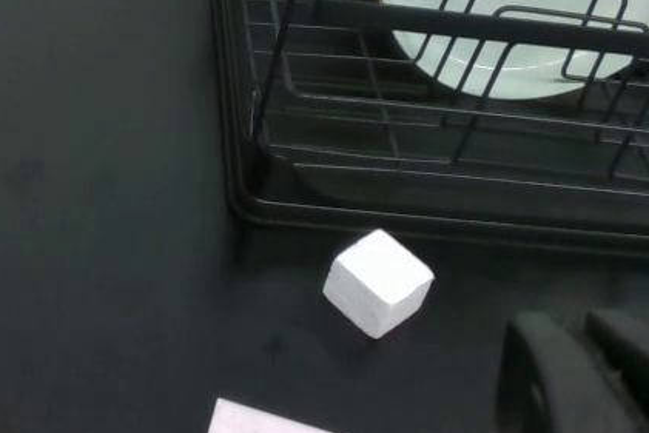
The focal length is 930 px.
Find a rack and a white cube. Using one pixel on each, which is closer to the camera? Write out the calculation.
Rack: at (346, 139), depth ≈ 52.9 cm
White cube: at (376, 282), depth ≈ 43.5 cm
Comparison: 43.5 < 52.9
Closer to the camera: white cube
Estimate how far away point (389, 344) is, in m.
0.44
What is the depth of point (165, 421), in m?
0.39
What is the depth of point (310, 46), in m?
0.61
